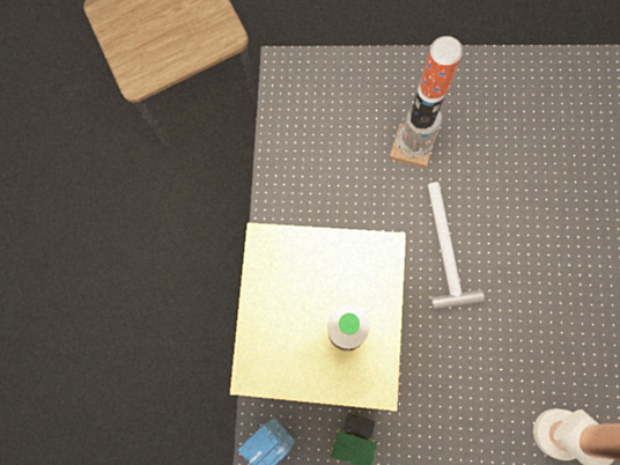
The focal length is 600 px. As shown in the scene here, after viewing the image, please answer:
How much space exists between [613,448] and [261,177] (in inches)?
35.40

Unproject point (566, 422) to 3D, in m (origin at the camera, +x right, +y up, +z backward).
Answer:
(0.487, -0.363, -1.172)

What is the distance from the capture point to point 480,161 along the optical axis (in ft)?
4.73

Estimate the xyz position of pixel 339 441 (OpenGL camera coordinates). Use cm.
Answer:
(6.3, -44.5, -127.6)

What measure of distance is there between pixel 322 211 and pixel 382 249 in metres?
0.43

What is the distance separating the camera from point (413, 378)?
1330 mm

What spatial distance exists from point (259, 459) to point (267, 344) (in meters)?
0.26

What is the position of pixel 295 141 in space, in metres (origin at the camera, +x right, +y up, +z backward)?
(-0.036, 0.221, -1.473)

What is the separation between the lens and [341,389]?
969 millimetres

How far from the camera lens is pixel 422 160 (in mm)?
1424

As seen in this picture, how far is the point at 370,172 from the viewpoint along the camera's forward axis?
144.6 cm

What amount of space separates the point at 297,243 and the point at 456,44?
0.43m

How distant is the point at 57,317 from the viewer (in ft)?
7.16

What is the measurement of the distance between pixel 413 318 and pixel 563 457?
404 mm

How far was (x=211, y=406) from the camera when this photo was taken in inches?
82.13

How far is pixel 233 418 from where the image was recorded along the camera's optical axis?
207.4 cm

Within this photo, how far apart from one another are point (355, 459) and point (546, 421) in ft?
1.32

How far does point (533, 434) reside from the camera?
129.0 cm
